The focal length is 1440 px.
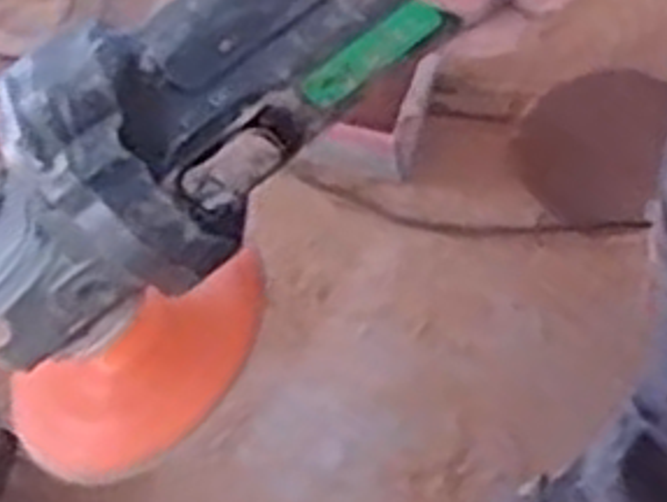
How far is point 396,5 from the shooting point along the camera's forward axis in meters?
0.390

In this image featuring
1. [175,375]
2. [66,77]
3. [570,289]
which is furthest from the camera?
[570,289]

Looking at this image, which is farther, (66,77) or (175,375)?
(175,375)

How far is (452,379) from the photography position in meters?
1.239

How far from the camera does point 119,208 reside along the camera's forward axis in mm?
393

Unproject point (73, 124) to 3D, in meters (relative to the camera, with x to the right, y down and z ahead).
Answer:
(-0.069, -0.034, 0.392)

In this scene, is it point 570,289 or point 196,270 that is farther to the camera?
point 570,289

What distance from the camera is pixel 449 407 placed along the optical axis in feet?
4.027

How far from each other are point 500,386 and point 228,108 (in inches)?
34.03

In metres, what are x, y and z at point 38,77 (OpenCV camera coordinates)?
(-0.082, -0.048, 0.408)

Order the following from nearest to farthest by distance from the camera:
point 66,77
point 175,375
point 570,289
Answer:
point 66,77 < point 175,375 < point 570,289

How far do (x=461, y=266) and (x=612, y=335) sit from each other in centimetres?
15.2

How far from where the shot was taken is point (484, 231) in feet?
4.265

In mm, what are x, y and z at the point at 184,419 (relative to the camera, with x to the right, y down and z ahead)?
(-46, 52, 457)

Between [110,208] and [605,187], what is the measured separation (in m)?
0.942

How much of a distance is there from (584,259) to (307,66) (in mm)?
899

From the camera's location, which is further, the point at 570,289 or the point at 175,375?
the point at 570,289

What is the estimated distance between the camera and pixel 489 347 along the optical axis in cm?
124.9

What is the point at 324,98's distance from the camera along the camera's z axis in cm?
40.0

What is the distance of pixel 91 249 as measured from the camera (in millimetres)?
411

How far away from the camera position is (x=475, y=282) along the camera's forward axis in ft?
4.206

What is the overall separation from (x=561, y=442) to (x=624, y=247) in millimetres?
184

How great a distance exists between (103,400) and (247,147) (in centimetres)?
11.3
